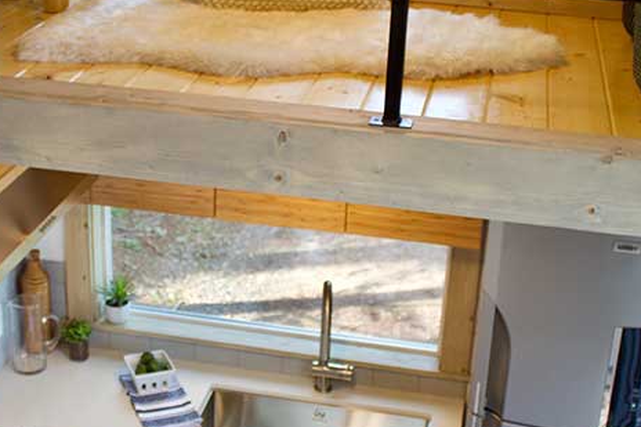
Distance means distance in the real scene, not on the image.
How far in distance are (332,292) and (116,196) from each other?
30.8 inches

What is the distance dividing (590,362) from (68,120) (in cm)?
148

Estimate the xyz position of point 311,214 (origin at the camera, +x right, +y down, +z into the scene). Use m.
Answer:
(-0.03, 0.00, 3.63)

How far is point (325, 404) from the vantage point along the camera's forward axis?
378 cm

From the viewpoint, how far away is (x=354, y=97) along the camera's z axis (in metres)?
2.53

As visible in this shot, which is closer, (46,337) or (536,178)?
(536,178)

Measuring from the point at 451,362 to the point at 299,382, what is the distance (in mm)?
507

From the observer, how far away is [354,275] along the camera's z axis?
388 cm

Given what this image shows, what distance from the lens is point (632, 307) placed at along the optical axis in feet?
9.69

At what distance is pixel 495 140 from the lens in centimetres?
230

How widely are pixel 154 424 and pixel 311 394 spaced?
55cm

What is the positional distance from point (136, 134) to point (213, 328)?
5.61ft

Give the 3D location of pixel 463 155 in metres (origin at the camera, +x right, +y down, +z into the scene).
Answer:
(0.28, -0.11, 2.31)

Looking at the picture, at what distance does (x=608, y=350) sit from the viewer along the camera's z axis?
9.86 ft

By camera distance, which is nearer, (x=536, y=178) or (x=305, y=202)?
(x=536, y=178)

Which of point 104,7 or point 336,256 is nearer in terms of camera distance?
point 104,7

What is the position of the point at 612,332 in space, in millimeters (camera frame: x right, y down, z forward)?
(737, 301, 2984)

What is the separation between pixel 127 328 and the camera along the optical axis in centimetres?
401

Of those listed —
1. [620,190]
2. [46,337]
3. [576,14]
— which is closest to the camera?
[620,190]

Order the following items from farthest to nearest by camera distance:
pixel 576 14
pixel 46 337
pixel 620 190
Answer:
pixel 46 337, pixel 576 14, pixel 620 190

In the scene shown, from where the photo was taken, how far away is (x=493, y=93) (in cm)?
260

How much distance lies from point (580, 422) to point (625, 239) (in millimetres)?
529

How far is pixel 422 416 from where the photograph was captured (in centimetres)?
373
